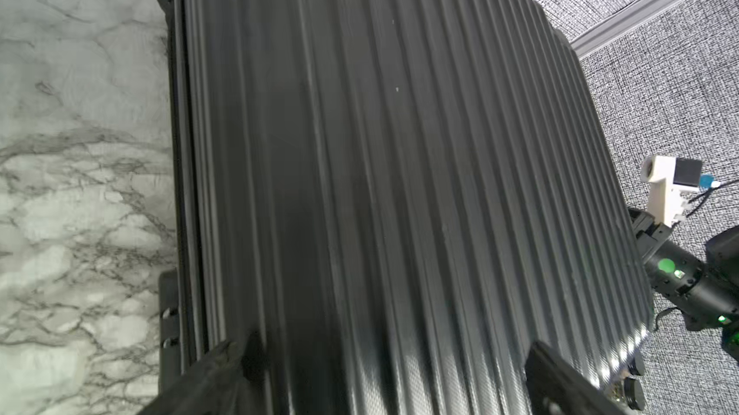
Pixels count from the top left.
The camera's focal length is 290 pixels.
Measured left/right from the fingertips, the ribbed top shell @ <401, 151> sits 1.2 cm right.
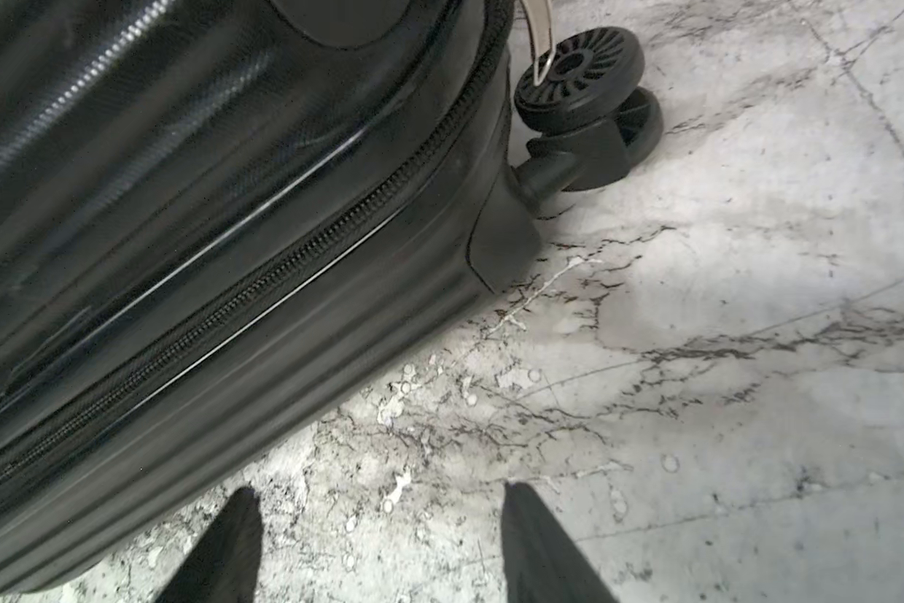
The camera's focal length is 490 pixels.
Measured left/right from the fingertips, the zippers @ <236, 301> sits 4.2 cm left.
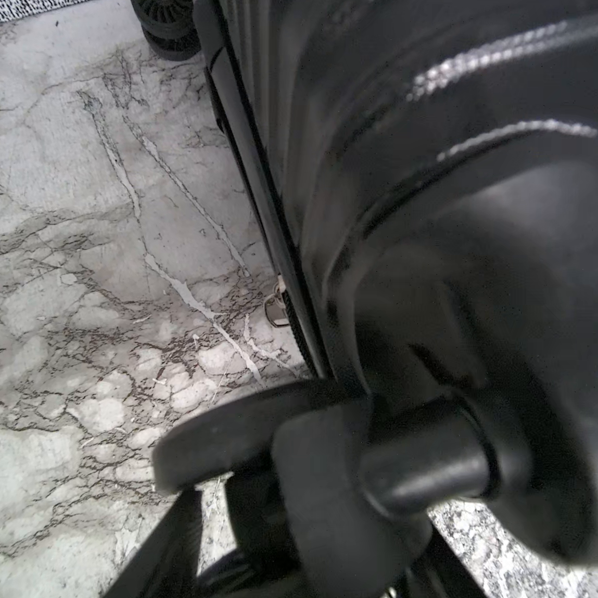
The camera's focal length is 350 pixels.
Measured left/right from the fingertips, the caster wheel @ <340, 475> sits 0.9 cm right.
